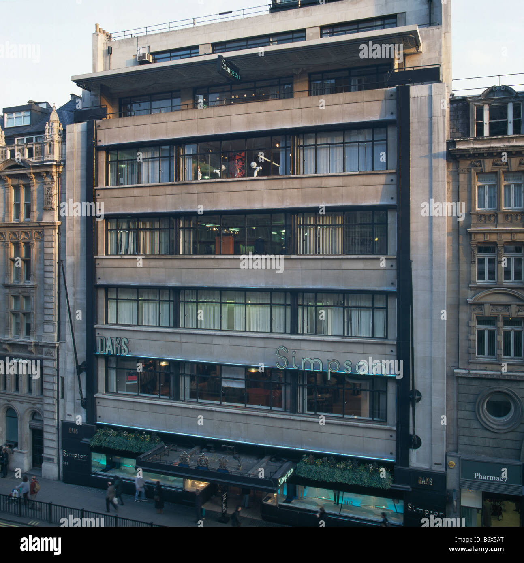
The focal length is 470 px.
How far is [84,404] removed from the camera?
28.2 m

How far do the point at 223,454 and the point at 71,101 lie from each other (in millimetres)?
29293

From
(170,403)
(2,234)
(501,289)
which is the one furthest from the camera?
(2,234)

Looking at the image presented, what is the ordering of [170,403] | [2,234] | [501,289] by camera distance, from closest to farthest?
[501,289] < [170,403] < [2,234]

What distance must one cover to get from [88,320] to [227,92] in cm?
1587

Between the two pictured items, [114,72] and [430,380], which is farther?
[114,72]

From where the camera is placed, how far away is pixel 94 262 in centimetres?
2823

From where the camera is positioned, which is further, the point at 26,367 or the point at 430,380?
the point at 26,367

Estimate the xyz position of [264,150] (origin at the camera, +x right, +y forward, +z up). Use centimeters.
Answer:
(13, 2534, 711)

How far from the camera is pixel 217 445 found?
25734mm

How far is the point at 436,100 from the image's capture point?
21844 mm

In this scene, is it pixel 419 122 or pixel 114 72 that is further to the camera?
pixel 114 72

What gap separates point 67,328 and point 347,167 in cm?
1914

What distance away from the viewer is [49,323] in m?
29.7

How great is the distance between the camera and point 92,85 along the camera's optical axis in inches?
1129

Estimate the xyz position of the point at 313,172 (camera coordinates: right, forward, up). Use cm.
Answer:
(271, 2452, 569)

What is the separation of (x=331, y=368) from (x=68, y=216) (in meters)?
18.3

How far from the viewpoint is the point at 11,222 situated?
30.9 meters

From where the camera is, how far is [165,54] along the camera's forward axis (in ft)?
96.8

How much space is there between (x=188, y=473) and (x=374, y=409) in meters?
9.64

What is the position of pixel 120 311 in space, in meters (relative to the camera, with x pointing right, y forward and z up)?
(-8.61, 28.45, -1.81)

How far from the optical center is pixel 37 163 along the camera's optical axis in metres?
30.1

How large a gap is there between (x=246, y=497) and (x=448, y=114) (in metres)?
21.9
